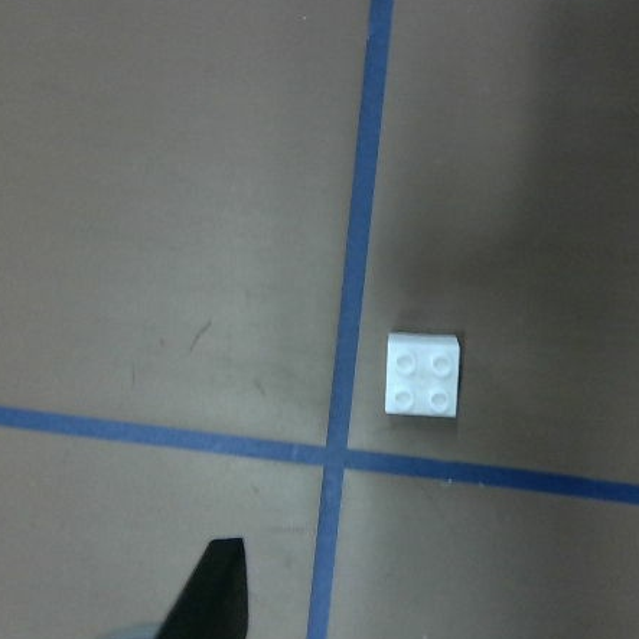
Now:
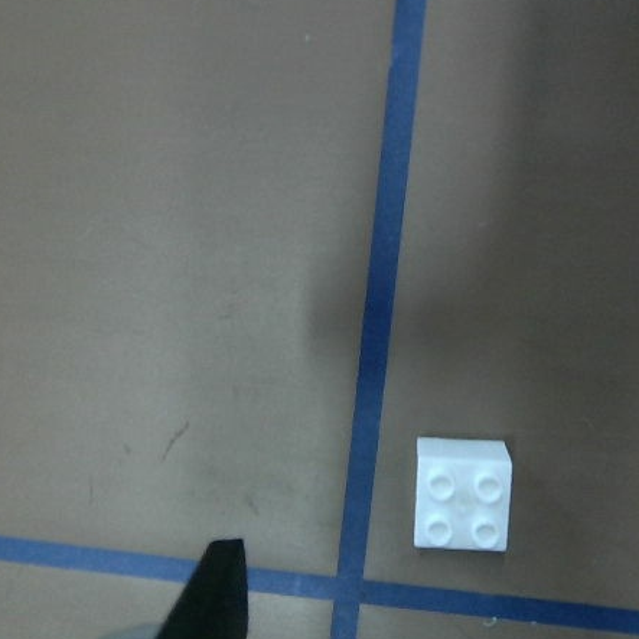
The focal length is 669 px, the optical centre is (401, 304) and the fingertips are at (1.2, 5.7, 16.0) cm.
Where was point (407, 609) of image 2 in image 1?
[381, 473]
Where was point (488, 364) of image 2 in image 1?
[443, 274]
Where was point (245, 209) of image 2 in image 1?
[256, 150]
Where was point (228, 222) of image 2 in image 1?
[243, 160]
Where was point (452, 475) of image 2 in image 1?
[413, 355]
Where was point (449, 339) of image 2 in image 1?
[413, 254]
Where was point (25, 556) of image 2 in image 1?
[79, 430]
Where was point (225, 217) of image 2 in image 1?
[240, 156]
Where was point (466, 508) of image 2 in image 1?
[424, 381]
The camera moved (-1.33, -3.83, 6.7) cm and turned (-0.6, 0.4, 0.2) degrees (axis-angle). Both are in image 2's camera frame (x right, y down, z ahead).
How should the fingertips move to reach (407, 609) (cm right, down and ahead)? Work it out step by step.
Match in image 1: (381, 473)
Lens distortion: small
Without the rotation = (381, 473) rotated by (0.6, -0.4, -0.2) degrees = (377, 466)
Disparity in y = 466 − 609 = -143 px
Pixels from centre = 466 − 304 = 162 px
Depth = (focal length × move down − pixels from centre × move ahead) ÷ disparity = (669 × (-3.83) − 162 × 6.7) ÷ (-143) = (-2562.27 − 1085.4) ÷ (-143) = -3647.67 ÷ (-143) = 25.5 cm
Right of the camera = (x − centre x) × depth ÷ focal length = (407 − 401) × 25.5 ÷ 669 = 0.2 cm
Down from the camera = (y − centre y) × depth ÷ focal length = (609 − 304) × 25.5 ÷ 669 = 11.6 cm
Offset = (right, down, depth) − fingertips = (0.2, 11.6, 25.5) − (1.2, 5.7, 16.0) = (-1.0, 5.9, 9.5) cm
Is that point where the fingertips would close? no
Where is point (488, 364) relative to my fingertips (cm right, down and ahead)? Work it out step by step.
Match in image 1: (443, 274)
Lens distortion: small
Without the rotation = (443, 274) rotated by (0.6, -0.4, -0.2) degrees = (438, 267)
Disparity in y = 267 − 364 = -97 px
Pixels from centre = 267 − 304 = -37 px
Depth = (focal length × move down − pixels from centre × move ahead) ÷ disparity = (669 × (-3.83) − (-37) × 6.7) ÷ (-97) = (-2562.27 − (-247.9)) ÷ (-97) = -2314.37 ÷ (-97) = 23.9 cm
Right of the camera = (x − centre x) × depth ÷ focal length = (488 − 401) × 23.9 ÷ 669 = 3.1 cm
Down from the camera = (y − centre y) × depth ÷ focal length = (364 − 304) × 23.9 ÷ 669 = 2.1 cm
Offset = (right, down, depth) − fingertips = (3.1, 2.1, 23.9) − (1.2, 5.7, 16.0) = (1.9, -3.6, 7.9) cm
Is that point where the fingertips would close? no
